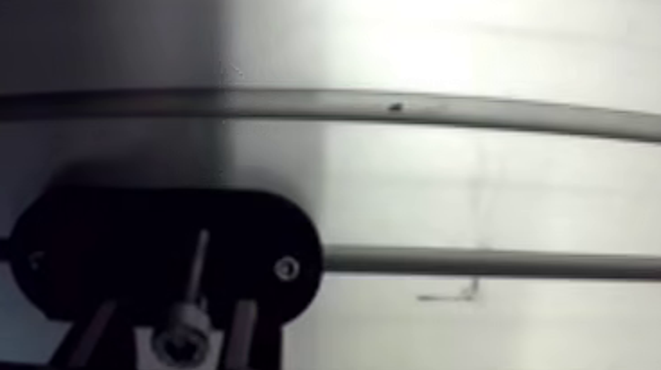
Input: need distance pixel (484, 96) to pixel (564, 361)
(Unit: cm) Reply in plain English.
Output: Pixel (564, 361) lies at a distance from pixel (484, 96) of about 10.1cm.
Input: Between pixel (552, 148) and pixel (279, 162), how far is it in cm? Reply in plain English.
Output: The distance of pixel (279, 162) from pixel (552, 148) is about 8.7cm.
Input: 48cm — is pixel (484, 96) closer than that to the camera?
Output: Yes.
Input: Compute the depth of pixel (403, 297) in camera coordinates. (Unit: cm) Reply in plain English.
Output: The depth at pixel (403, 297) is 22.7cm.
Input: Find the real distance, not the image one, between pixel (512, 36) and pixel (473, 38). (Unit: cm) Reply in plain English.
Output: The actual distance between pixel (512, 36) and pixel (473, 38) is close to 1.3cm.
